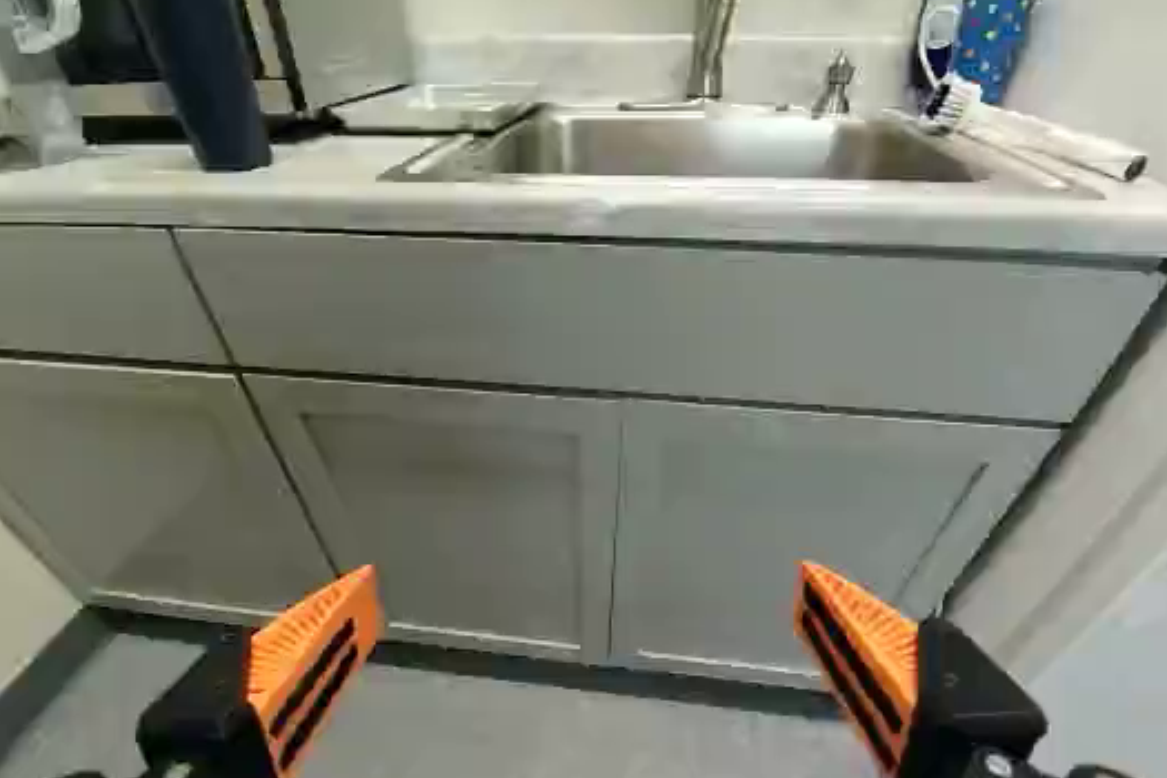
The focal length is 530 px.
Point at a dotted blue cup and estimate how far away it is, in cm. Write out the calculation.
Position in the image: (994, 27)
Edge pixels: (959, 32), (1020, 51)
Span in the image = sqrt((1020 - 959)**2 + (51 - 32)**2) = 64 px
True span ~ 8.2 cm
Distance from the camera = focal length * true span / span in the image = 530 * 8.2 / 64 = 67.9 cm
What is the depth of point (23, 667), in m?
0.94
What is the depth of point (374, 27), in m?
0.73
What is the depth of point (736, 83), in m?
0.85
